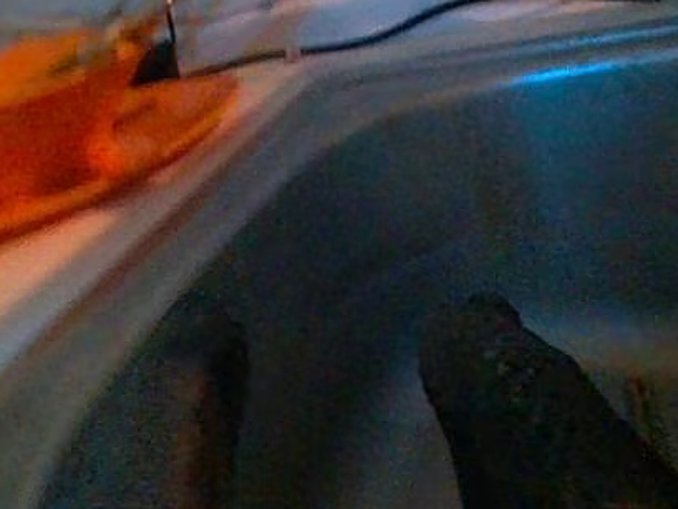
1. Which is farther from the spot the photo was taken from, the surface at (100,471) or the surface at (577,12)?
surface at (577,12)
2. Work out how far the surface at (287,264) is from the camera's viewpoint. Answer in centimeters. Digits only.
28.4
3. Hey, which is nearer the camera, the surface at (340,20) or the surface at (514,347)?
surface at (514,347)
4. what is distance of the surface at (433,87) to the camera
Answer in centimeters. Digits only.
34.5
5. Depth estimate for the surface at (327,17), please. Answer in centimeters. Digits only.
43.6
